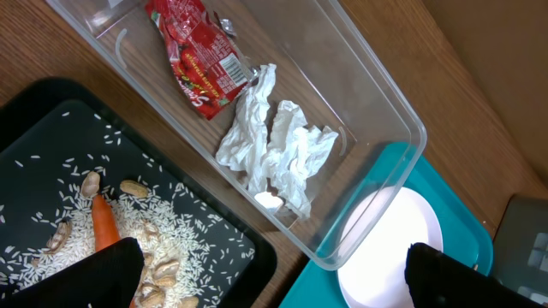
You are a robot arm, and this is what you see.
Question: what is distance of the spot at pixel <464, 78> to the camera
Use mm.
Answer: Approx. 477 mm

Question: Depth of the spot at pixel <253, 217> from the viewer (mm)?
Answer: Approx. 324 mm

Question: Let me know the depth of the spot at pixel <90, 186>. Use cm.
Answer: Approx. 25.4 cm

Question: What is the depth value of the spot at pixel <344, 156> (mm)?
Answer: Approx. 375 mm

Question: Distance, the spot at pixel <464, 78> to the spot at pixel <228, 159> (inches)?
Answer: Approx. 17.3 in

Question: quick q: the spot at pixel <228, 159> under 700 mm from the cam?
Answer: Yes

